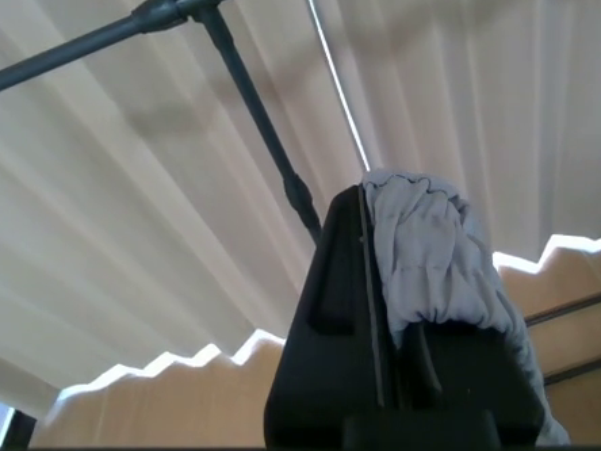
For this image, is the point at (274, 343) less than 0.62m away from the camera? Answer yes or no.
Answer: No
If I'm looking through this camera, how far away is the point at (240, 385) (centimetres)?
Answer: Depth: 141.0cm.
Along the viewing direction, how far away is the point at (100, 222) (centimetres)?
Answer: Estimated at 103.4cm.
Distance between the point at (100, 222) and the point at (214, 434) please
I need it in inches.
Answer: It comes to 28.3in.
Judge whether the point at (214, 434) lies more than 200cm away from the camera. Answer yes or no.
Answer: No
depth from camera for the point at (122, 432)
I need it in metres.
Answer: Close to 1.457m.
